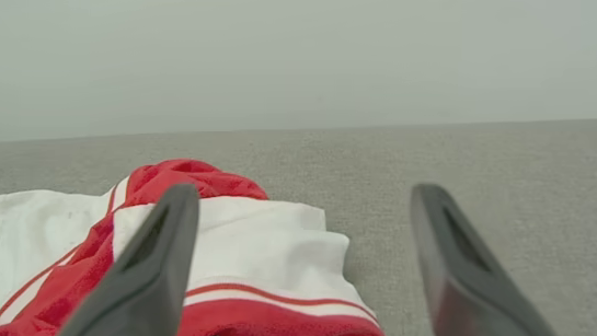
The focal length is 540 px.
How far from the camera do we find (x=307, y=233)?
27.5cm

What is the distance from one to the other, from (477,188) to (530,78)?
0.341 m

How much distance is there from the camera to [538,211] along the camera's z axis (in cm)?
35.0

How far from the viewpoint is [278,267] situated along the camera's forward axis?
252 mm

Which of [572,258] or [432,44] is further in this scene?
[432,44]

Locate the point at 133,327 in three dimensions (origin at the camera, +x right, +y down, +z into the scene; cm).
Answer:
(-2.4, 2.3, 7.8)

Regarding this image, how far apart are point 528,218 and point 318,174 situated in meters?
0.154

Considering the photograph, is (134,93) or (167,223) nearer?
(167,223)

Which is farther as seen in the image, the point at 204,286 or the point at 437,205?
the point at 204,286

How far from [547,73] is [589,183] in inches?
12.23

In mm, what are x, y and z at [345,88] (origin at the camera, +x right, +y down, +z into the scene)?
(60, -103, 685)

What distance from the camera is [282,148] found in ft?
1.544

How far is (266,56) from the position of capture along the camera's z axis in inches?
26.65

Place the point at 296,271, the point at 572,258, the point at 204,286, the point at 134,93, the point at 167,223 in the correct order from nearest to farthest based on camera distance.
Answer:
the point at 167,223
the point at 204,286
the point at 296,271
the point at 572,258
the point at 134,93

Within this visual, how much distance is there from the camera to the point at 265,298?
230mm

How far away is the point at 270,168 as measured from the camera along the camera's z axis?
1.426 feet

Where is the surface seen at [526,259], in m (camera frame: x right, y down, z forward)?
(0.132, 0.053, 0.309)

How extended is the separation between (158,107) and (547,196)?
51.9cm

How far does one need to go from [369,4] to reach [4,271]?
1.590 feet

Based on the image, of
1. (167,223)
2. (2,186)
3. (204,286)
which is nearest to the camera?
(167,223)

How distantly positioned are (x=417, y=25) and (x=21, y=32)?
20.17 inches

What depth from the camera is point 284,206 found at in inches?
11.76

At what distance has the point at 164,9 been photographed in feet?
2.179
